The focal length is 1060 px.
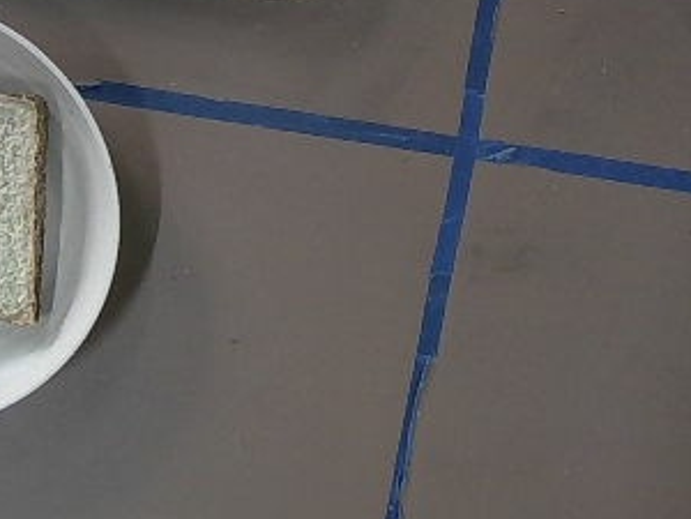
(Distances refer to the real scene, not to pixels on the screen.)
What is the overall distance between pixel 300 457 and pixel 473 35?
0.22 meters

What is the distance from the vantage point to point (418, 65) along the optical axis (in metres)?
0.50

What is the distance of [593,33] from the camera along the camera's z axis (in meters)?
0.50

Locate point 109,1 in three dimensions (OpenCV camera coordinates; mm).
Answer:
(-110, -120, 488)

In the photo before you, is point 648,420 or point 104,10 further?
point 648,420

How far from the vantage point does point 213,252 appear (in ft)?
1.67

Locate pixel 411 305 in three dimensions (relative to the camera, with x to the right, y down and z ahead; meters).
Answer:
(0.031, 0.022, 0.515)

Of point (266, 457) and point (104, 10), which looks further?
point (266, 457)

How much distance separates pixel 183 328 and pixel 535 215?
6.98 inches

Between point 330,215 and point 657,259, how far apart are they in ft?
0.52

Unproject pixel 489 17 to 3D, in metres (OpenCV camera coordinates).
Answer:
(0.067, -0.112, 0.493)

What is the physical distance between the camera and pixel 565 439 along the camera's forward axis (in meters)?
0.53

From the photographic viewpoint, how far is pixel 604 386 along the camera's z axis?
0.53 meters

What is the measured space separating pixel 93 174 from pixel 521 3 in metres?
0.21

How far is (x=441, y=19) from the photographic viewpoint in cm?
49.3

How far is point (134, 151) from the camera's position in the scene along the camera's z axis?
50.0 cm

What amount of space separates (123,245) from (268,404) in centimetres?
10.5

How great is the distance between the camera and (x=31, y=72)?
47.7cm

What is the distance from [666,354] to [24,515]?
1.066ft

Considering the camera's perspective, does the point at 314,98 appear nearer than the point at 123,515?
Yes

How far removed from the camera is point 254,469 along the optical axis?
527mm
